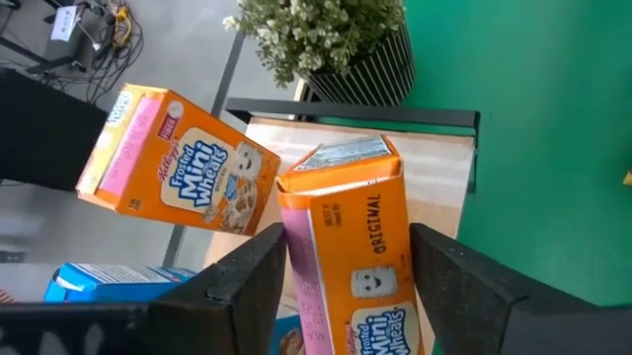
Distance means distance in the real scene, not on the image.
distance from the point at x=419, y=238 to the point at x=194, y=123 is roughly 15.2 cm
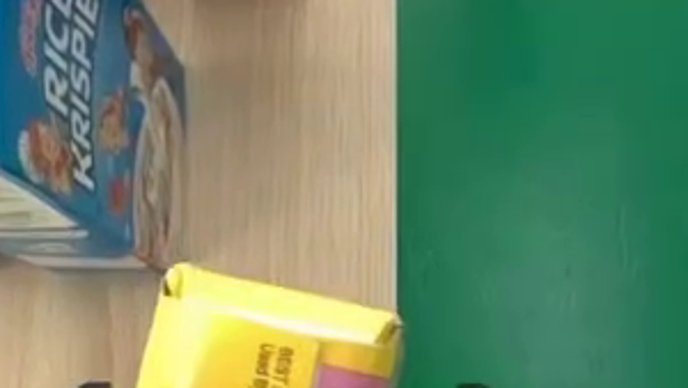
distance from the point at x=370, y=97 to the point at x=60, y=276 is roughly 11.8 cm
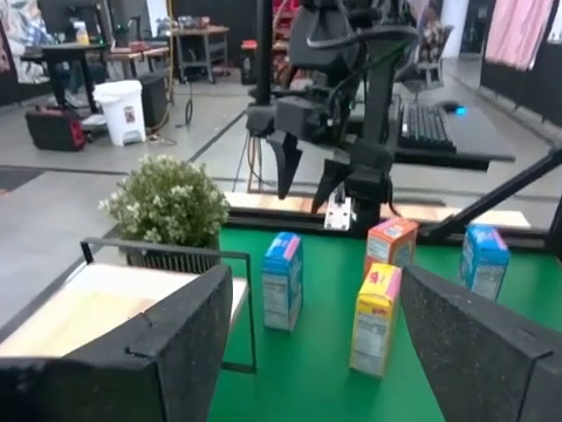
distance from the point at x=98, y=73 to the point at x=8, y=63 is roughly 121.3 cm
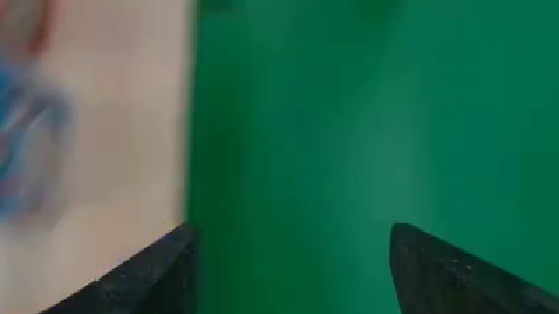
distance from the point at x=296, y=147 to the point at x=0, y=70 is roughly 24.6 cm
